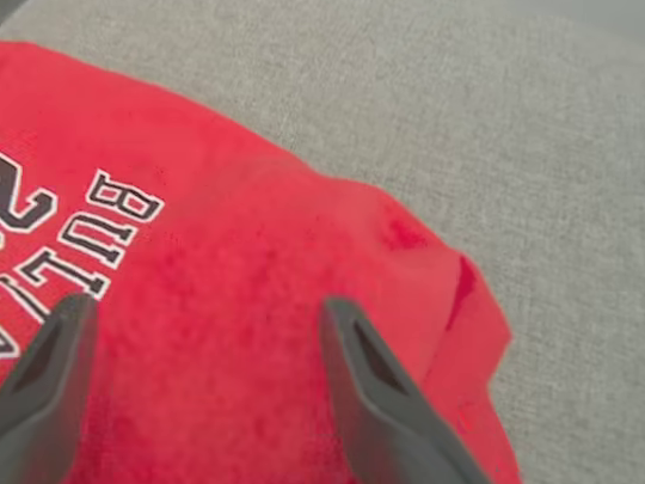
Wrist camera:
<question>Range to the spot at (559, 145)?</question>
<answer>Looks like 0.231 m.</answer>
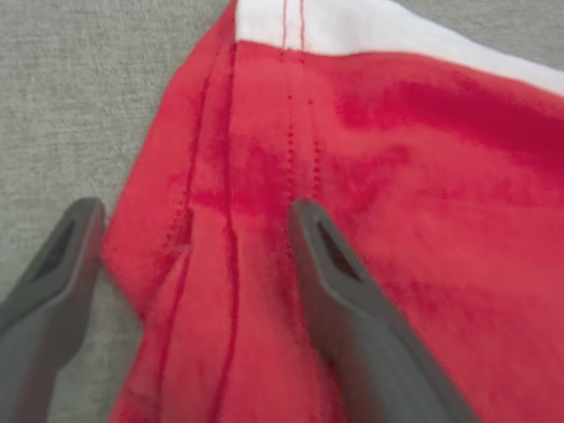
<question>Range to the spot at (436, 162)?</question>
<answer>Looks like 0.129 m.</answer>
